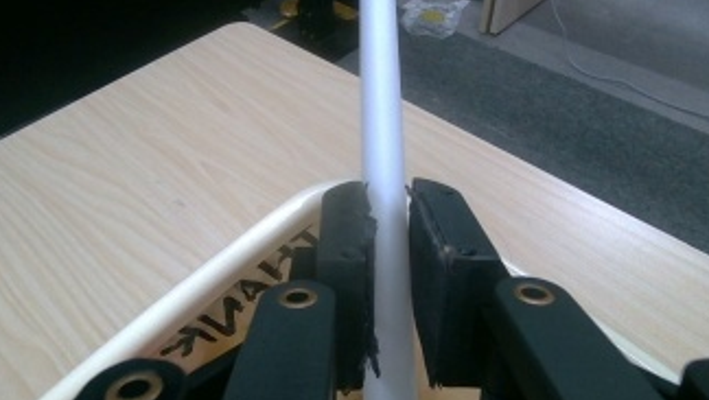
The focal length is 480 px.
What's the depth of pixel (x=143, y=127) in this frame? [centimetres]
Looks like 41.1 cm.
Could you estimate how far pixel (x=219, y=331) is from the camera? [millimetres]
Maybe 155 mm.
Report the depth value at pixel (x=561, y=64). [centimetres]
Roughly 151.7 cm.
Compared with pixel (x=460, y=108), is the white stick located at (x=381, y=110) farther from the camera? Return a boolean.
False
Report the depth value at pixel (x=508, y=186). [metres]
Somewhere near 0.357 m.
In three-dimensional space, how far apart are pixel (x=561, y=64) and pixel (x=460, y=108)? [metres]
About 0.404 m apart.
